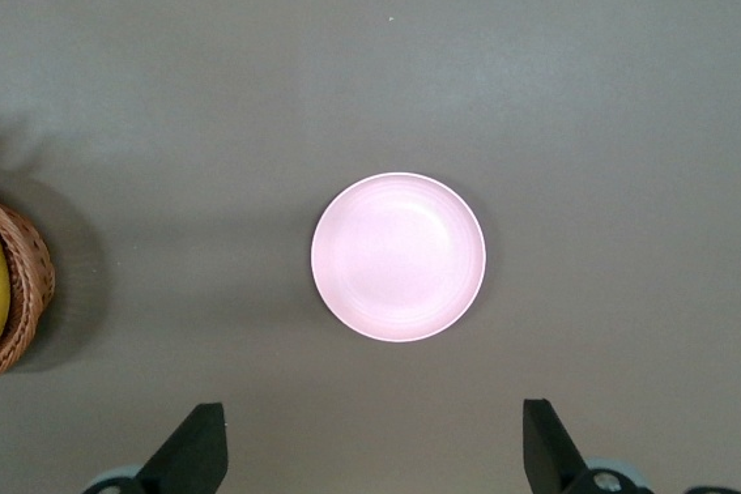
fingertips → the pink plate at x=399, y=255 (m): 0.424
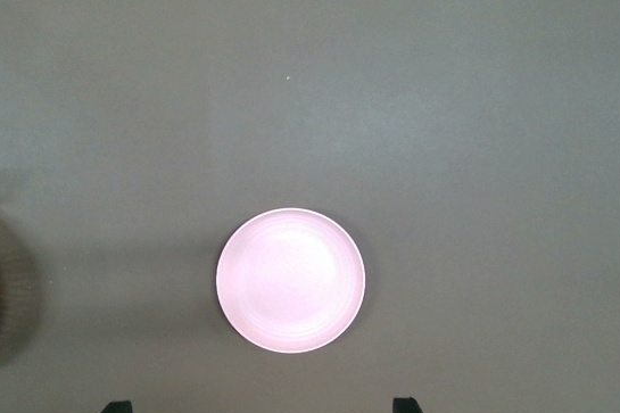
fingertips → the pink plate at x=290, y=281 (m): 0.436
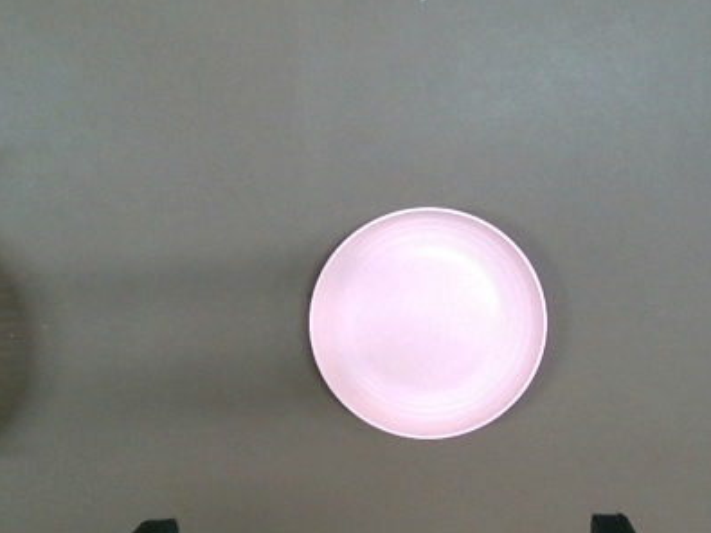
fingertips → the pink plate at x=429, y=323 (m): 0.430
